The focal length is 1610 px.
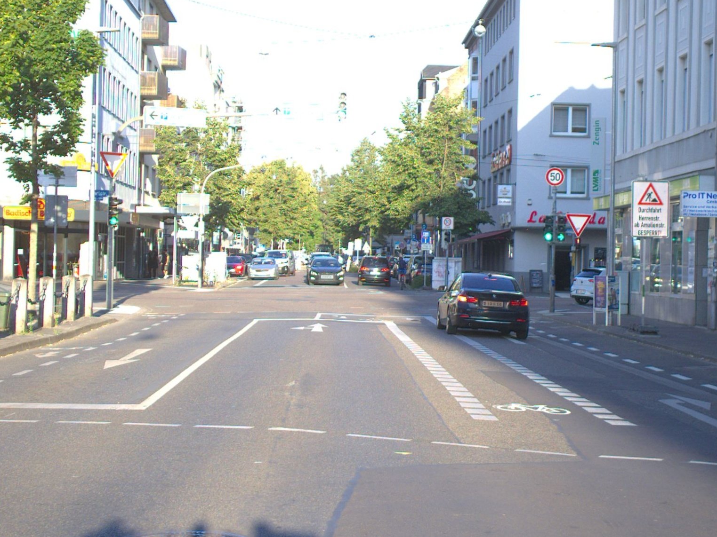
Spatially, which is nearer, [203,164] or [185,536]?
[185,536]

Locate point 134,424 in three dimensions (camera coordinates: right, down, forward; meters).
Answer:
(-1.99, 1.38, 14.29)

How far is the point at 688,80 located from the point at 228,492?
35.5 metres

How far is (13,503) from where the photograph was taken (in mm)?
9696

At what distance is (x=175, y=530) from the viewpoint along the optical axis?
881 centimetres

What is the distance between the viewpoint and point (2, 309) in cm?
2776

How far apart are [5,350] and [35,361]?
158 cm

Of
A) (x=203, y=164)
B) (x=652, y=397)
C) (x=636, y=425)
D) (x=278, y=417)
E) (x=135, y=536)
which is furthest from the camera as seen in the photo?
(x=203, y=164)

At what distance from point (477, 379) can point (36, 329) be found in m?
12.2

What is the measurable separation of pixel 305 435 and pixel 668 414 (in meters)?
5.53

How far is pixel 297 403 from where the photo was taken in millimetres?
16466

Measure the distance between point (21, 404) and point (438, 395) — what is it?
4.66 m

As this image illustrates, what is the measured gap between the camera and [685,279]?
4313 cm

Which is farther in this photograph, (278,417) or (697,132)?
(697,132)

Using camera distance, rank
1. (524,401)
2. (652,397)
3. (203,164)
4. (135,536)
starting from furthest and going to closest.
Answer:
(203,164), (652,397), (524,401), (135,536)

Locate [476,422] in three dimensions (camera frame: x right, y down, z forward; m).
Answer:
(1.11, 1.45, 15.22)

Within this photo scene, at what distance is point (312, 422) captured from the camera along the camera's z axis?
47.4 feet

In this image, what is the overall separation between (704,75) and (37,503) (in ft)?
112

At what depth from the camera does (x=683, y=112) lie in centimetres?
4394

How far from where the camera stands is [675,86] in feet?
150

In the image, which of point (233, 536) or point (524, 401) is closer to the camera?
point (233, 536)

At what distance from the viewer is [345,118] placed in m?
47.9

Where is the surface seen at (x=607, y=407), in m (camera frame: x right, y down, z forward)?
(2.73, 1.53, 17.76)
